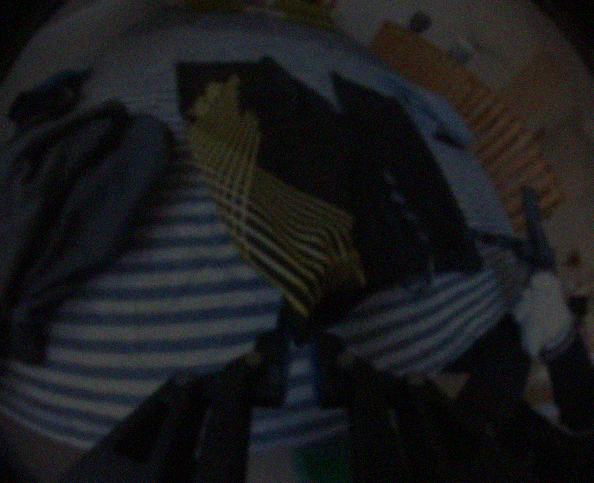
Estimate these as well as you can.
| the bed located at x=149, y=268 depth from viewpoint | 173 millimeters |
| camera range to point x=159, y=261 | 179 millimeters |
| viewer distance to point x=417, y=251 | 268 millimeters |
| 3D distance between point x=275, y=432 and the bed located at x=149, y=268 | 182 millimeters |
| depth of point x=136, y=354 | 142 millimeters |
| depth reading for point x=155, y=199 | 200 millimeters |
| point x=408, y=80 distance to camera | 868 millimeters |
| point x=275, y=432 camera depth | 151 millimeters |
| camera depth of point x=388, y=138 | 349 millimeters |
